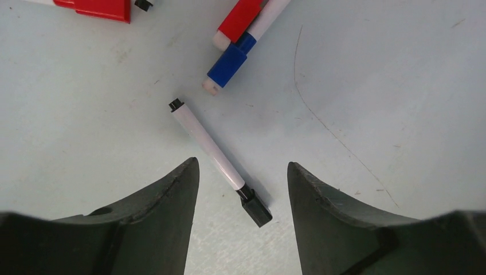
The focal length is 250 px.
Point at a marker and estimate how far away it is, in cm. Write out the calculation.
Location: (255, 208)
Endpoints: (173, 100), (266, 222)
Size in the image = √((266 − 173)² + (222 − 100)²) = 153 px
Actual size ≈ 10.4 cm
Distance from the camera = focal length × actual size ÷ size in the image = 250 × 10.4 ÷ 153 = 17.0 cm
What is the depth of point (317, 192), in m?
0.10
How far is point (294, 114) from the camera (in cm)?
16.6
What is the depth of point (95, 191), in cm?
16.3
